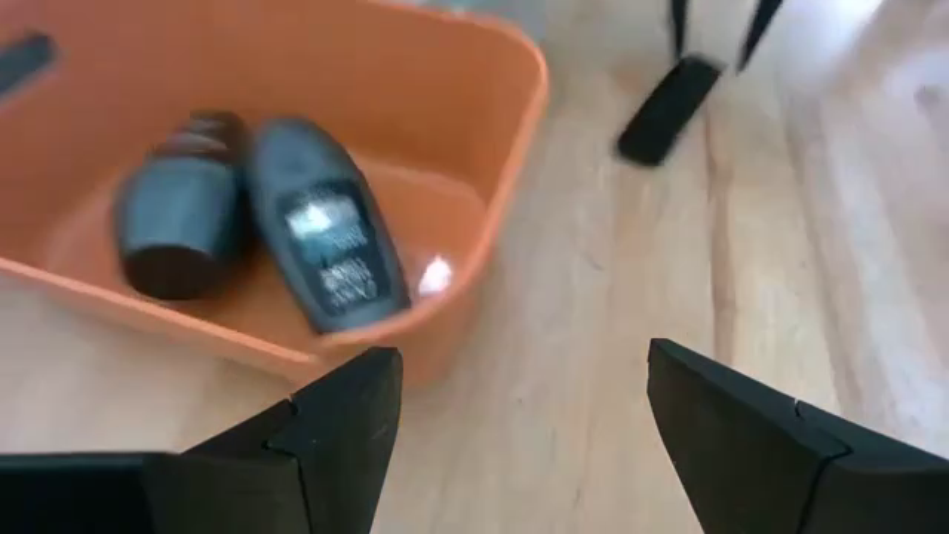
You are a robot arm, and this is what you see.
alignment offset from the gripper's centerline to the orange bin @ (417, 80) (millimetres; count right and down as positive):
-36, -62
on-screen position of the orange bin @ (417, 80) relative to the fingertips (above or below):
above
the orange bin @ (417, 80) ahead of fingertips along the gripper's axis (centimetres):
12
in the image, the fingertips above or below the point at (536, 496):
above
